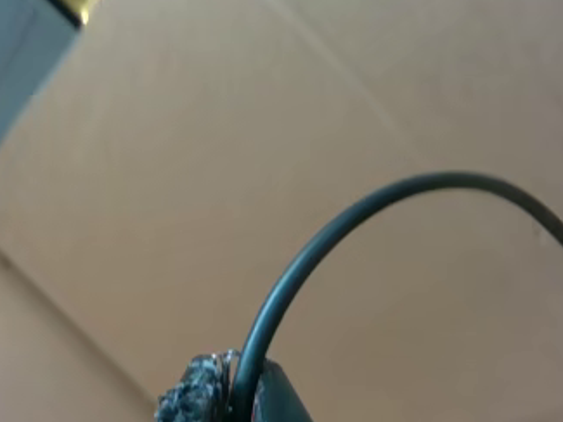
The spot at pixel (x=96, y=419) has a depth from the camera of 907 mm.
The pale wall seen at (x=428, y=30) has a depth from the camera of 529 mm.
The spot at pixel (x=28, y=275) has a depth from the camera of 943 mm.
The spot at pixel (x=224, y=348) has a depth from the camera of 880 mm.
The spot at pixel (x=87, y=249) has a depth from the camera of 860 mm.
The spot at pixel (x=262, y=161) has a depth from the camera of 668 mm.
